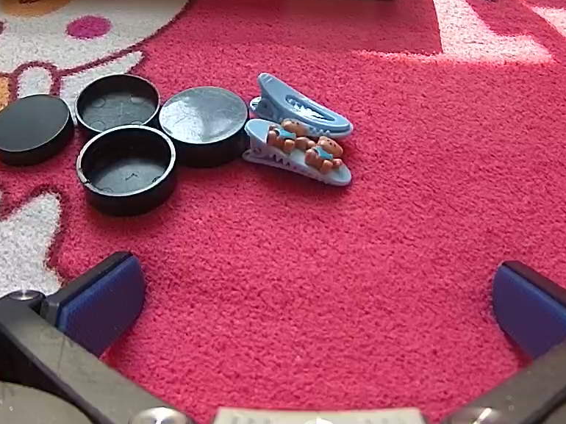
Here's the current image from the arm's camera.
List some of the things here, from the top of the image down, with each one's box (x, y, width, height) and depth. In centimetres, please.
- blue hair clip: [250, 73, 104, 66], 19.6 cm
- black round cap: [76, 74, 84, 60], 20.3 cm
- black round cap: [158, 87, 90, 80], 19.0 cm
- blue hair clip: [243, 118, 109, 69], 18.2 cm
- black round cap: [76, 126, 100, 89], 17.8 cm

